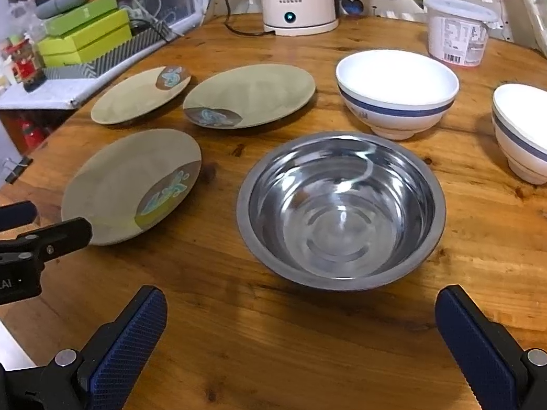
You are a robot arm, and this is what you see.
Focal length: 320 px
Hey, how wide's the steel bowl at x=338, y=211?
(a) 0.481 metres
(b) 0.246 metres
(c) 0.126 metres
c
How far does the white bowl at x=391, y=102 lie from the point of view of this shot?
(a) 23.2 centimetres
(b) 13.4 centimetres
a
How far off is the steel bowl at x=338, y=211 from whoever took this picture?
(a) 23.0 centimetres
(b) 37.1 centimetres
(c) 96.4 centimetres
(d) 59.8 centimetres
a
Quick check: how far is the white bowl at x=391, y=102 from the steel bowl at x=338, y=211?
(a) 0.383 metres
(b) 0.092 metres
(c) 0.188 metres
b
